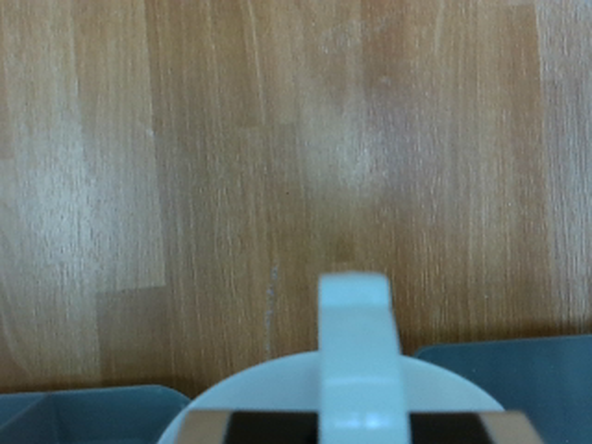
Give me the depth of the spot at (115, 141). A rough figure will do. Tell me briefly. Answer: Close to 22 cm.
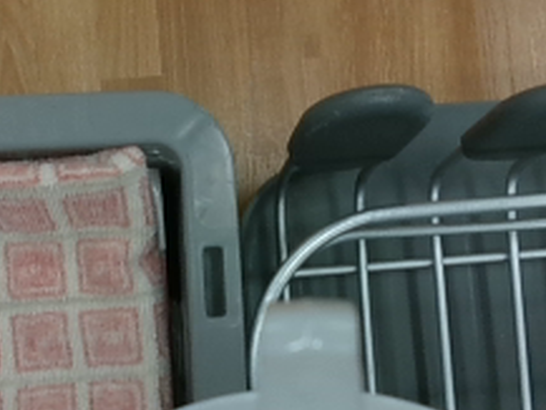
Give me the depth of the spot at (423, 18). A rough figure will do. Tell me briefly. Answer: Close to 36 cm.
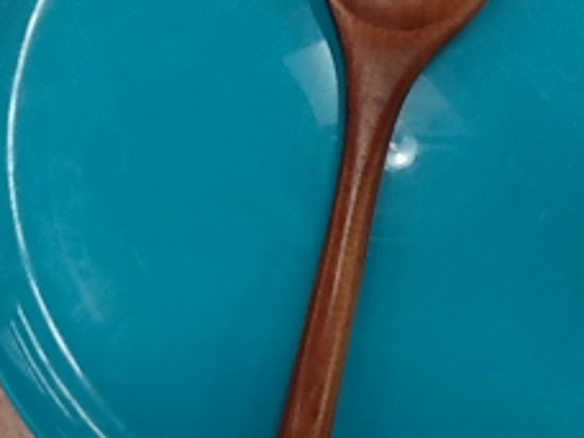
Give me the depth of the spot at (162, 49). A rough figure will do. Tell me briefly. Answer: Close to 16 cm.
